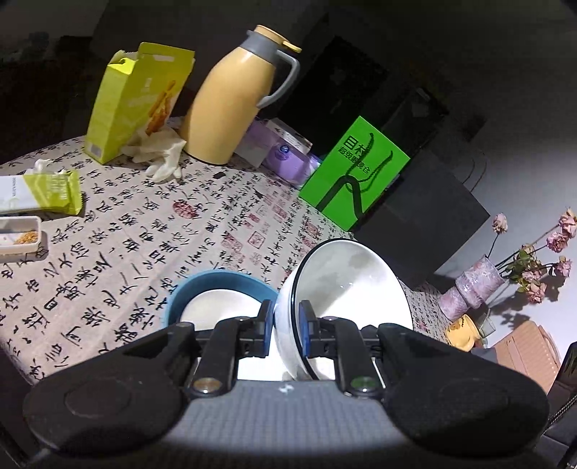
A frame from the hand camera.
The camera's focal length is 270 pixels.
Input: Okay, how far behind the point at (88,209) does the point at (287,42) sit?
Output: 155 mm
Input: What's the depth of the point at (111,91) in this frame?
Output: 283 mm
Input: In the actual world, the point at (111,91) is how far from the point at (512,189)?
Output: 1875 mm
